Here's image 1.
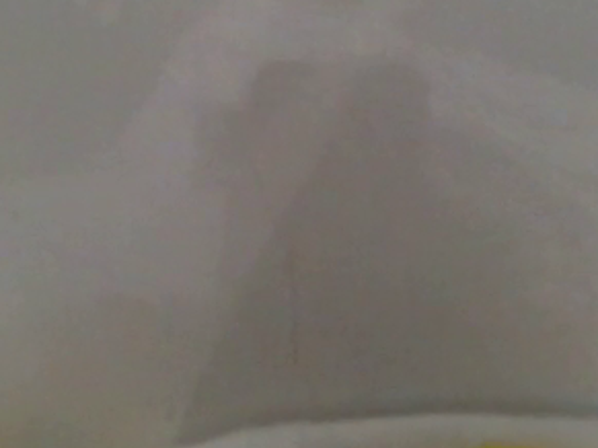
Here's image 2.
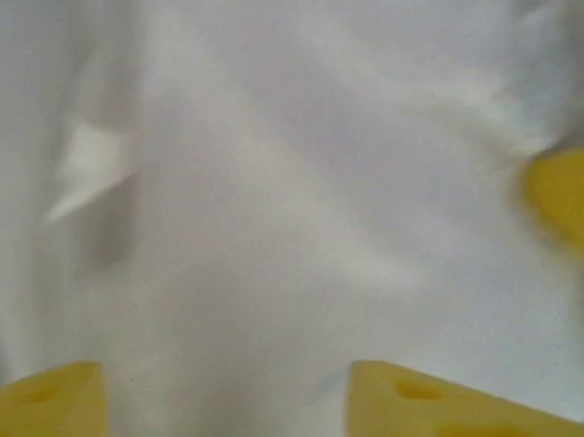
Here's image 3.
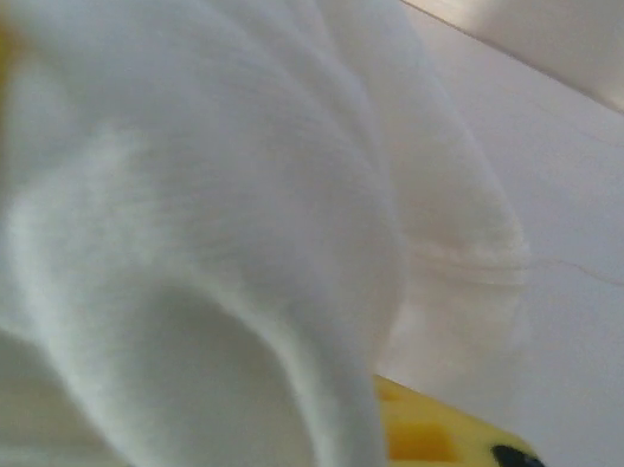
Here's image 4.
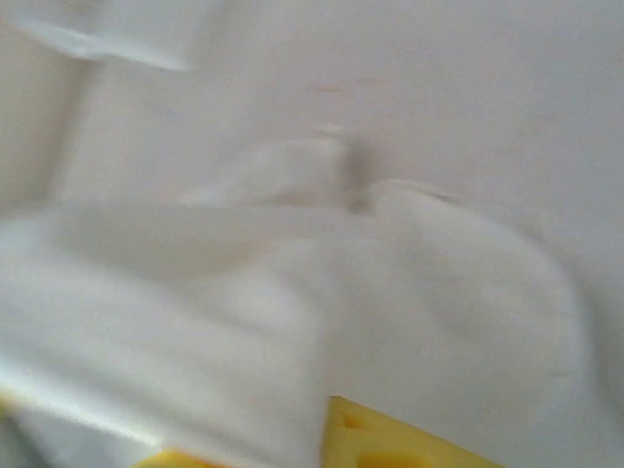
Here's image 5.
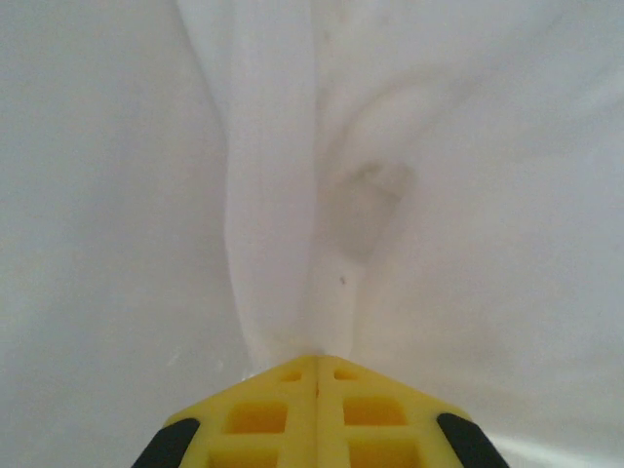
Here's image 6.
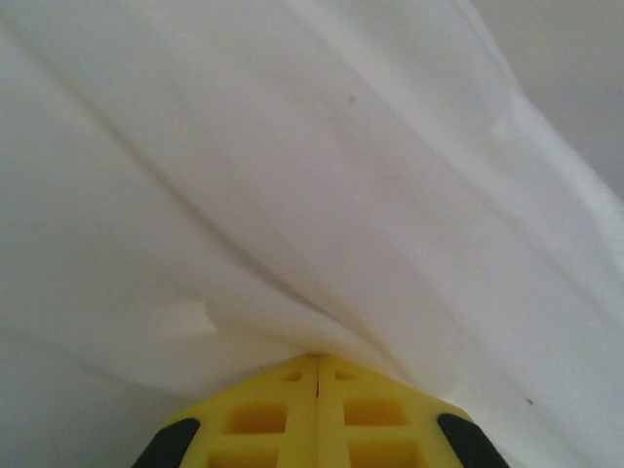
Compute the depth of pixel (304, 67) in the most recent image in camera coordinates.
9.8 centimeters
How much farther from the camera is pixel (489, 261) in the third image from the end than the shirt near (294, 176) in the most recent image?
17.0 centimeters
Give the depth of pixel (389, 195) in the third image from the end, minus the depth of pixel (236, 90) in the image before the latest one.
19.7 centimeters
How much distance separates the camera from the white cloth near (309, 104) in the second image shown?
18.7 centimeters
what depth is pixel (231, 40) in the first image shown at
9.4 centimeters
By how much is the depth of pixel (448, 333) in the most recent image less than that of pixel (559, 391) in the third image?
15.6 centimeters
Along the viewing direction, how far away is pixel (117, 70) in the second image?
15.1 centimeters
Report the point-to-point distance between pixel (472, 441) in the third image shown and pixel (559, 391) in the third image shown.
24.3 centimeters
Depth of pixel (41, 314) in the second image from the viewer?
13.5 centimeters
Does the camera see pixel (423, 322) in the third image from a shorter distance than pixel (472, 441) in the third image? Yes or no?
No
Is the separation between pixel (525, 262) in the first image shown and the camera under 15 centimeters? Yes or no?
Yes
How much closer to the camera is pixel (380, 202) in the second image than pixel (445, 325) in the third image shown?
8.8 centimeters
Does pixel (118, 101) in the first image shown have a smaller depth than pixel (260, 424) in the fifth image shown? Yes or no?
No
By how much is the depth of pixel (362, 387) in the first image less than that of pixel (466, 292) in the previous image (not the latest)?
2.7 centimeters
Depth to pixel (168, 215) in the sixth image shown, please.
8.5 centimeters
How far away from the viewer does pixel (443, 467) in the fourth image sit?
6.5 centimeters
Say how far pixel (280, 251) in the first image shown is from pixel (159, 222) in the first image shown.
1.5 centimeters
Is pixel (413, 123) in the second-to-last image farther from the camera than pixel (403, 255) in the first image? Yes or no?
Yes
